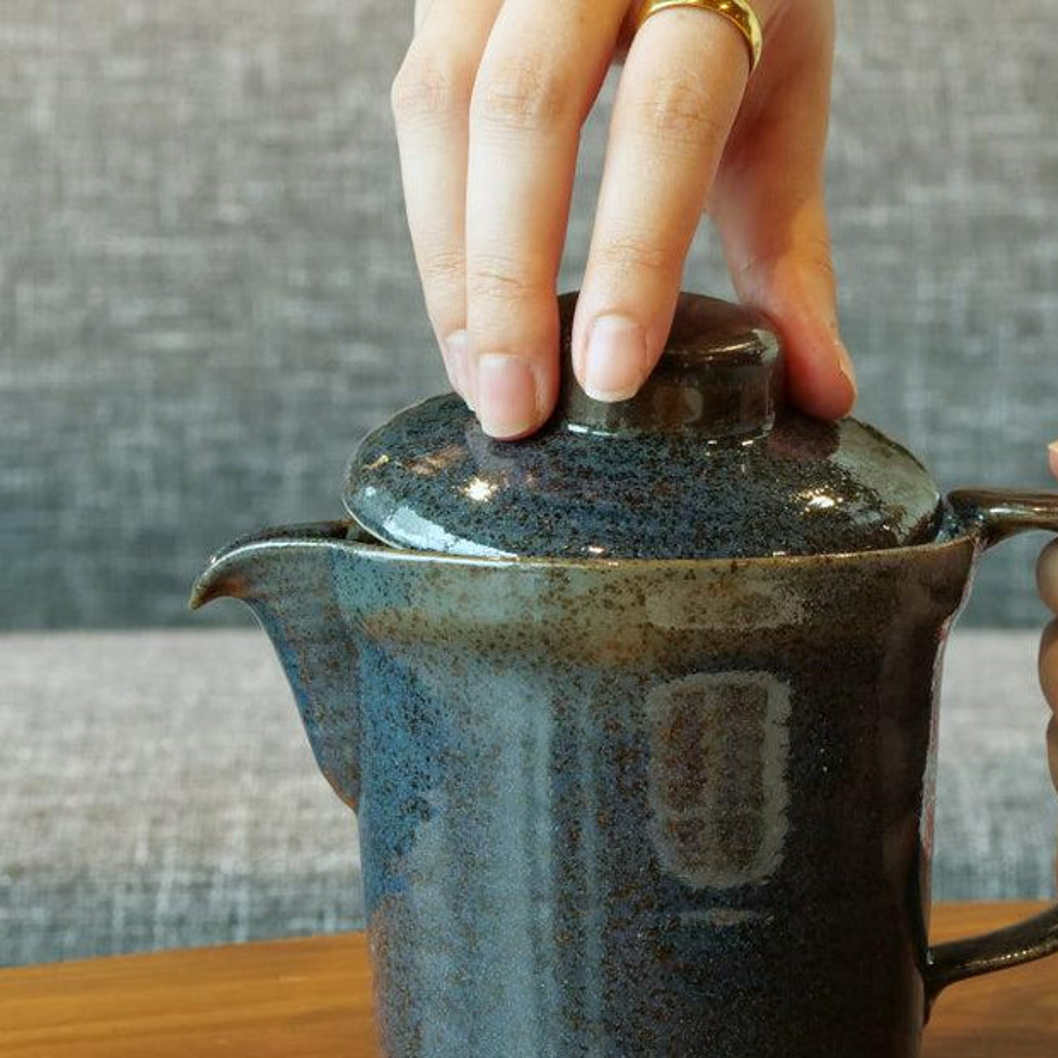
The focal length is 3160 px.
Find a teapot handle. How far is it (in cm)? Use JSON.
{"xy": [992, 529], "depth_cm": 53.8}
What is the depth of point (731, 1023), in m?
0.51
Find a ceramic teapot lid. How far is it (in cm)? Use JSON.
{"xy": [647, 468], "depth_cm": 50.7}
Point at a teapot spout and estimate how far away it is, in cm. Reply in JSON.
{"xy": [299, 632], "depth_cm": 54.2}
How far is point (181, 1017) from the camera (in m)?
0.60
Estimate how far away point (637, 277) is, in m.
0.52
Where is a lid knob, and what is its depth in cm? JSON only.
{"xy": [690, 377], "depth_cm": 51.8}
